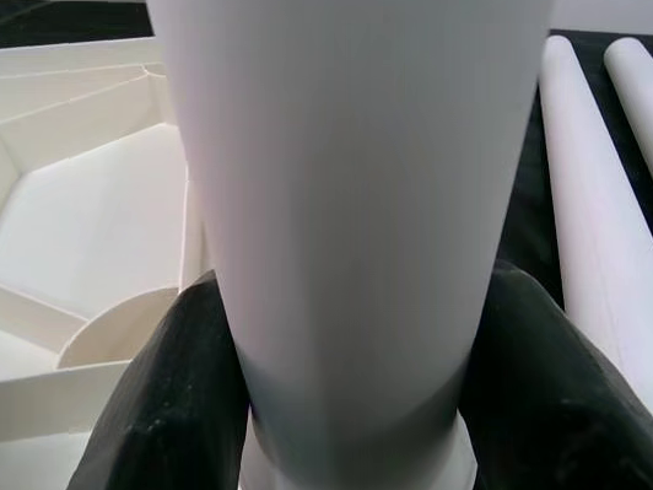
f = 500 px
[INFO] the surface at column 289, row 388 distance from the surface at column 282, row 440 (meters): 0.012
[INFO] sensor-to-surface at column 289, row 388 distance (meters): 0.064
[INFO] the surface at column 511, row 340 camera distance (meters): 0.064
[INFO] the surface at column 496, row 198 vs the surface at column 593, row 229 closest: surface at column 496, row 198
